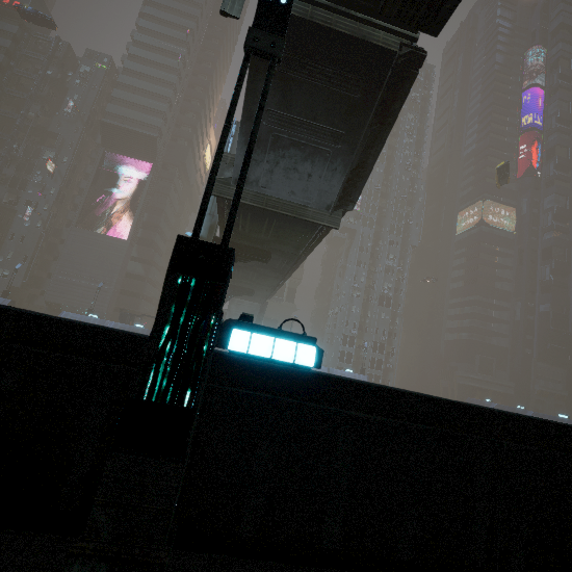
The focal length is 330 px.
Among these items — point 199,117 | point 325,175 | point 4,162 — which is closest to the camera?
point 325,175

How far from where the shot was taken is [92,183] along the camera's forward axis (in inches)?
2256

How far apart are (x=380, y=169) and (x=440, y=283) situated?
3069cm

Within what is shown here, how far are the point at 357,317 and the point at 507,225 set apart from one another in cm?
4221

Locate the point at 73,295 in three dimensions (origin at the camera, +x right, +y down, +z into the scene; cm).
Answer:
(-3315, 152, 5261)

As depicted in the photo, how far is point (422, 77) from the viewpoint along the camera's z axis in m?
75.3

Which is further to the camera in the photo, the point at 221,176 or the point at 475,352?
the point at 475,352

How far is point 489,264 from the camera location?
7056 cm

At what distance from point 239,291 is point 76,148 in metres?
47.6

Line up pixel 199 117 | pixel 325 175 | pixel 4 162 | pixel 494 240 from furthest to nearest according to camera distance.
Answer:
pixel 494 240 > pixel 199 117 > pixel 4 162 > pixel 325 175

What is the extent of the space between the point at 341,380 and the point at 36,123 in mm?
75086

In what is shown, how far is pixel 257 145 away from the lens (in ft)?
39.6

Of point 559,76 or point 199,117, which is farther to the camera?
point 559,76

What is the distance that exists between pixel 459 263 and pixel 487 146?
28.3 m

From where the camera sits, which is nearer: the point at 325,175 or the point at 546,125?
the point at 325,175

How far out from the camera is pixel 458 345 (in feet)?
231

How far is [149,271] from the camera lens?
5801 cm

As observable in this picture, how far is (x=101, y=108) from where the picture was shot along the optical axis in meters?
61.6

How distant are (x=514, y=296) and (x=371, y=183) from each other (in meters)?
38.9

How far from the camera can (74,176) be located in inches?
2358

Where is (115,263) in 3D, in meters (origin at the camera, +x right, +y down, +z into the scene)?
(-27.53, -3.65, 54.48)

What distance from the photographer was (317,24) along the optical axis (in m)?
9.40

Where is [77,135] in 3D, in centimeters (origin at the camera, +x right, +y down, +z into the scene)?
(-3635, -2626, 5856)
